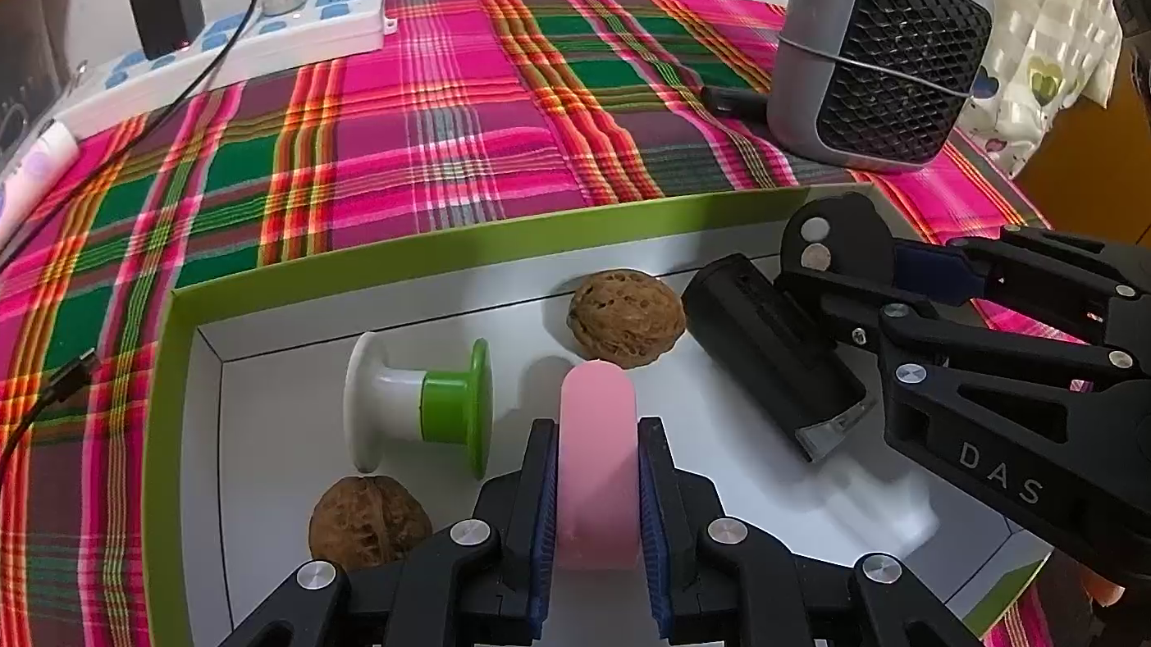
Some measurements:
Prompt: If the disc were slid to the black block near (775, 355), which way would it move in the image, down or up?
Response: Down.

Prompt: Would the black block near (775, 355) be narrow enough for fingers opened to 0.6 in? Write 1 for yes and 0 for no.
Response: 0

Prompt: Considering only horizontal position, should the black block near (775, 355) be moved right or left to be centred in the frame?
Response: Left.

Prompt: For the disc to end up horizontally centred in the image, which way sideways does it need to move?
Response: Left.

